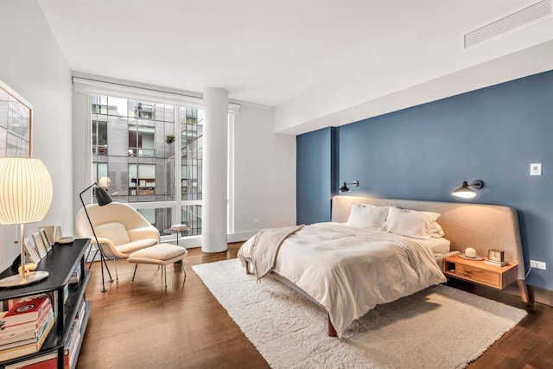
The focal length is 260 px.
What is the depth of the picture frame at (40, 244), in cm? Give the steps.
Opposite edges: (35, 232), (44, 256)
Actual size ≈ 19.1 cm
Size in pixels = √((44 - 35)² + (256 - 232)²) = 26 px
Distance = focal length × actual size / size in pixels = 260 × 19.1 / 26 = 191.0 cm
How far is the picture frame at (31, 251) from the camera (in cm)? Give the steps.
Opposite edges: (25, 238), (37, 264)
Actual size ≈ 18.9 cm
Size in pixels = √((37 - 25)² + (264 - 238)²) = 29 px
Distance = focal length × actual size / size in pixels = 260 × 18.9 / 29 = 169.4 cm
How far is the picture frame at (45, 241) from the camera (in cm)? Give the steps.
Opposite edges: (40, 228), (50, 250)
Actual size ≈ 19.0 cm
Size in pixels = √((50 - 40)² + (250 - 228)²) = 24 px
Distance = focal length × actual size / size in pixels = 260 × 19.0 / 24 = 205.8 cm
